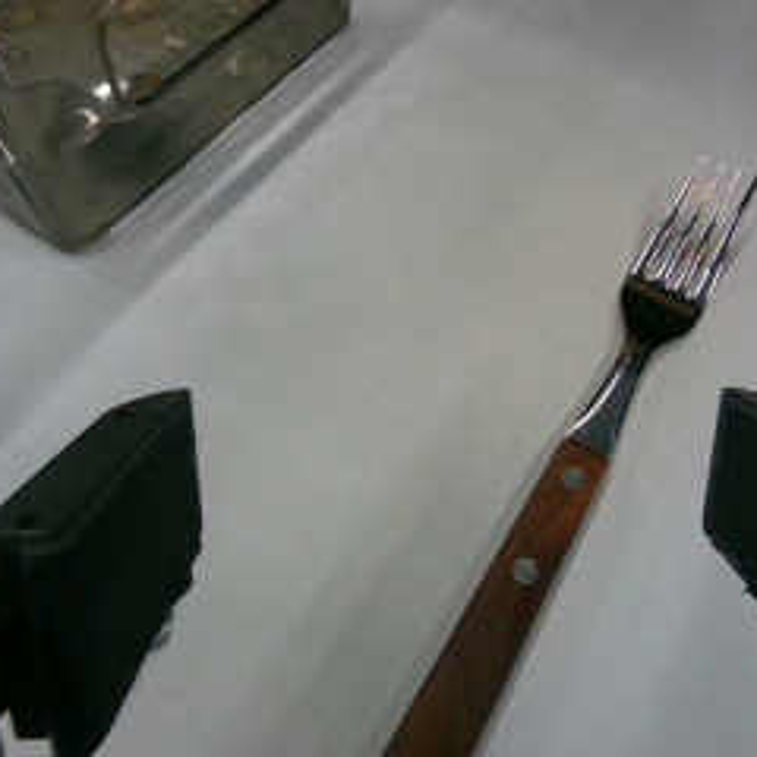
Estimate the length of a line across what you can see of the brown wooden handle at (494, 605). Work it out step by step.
True size ≈ 1.4 cm
Endpoints: (473, 593), (531, 626)
Apparent size = sqrt((531 - 473)^2 + (626 - 593)^2) = 67 px
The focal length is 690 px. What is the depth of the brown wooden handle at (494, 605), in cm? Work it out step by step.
Depth = focal length * true size / apparent size = 690 * 1.4 / 67 = 14.4 cm
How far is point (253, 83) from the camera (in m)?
0.236
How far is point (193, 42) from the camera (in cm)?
20.3
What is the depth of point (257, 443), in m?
0.181
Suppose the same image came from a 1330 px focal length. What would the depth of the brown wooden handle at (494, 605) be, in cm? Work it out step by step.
Depth = focal length * true size / apparent size = 1330 * 1.4 / 67 = 27.8 cm
